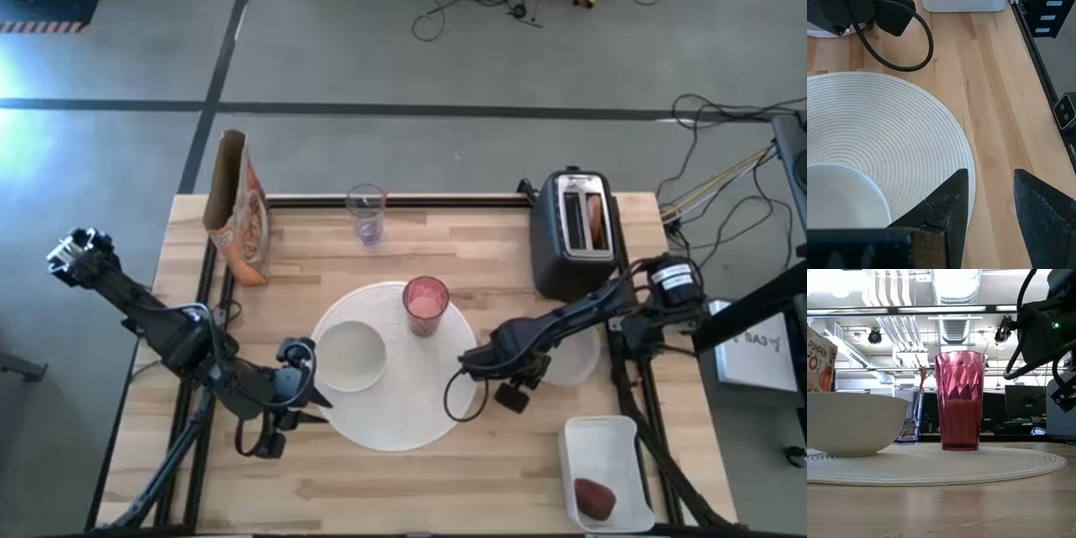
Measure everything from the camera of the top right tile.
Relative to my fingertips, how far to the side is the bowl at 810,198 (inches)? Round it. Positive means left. +8
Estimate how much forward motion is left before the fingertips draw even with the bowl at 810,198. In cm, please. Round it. 16
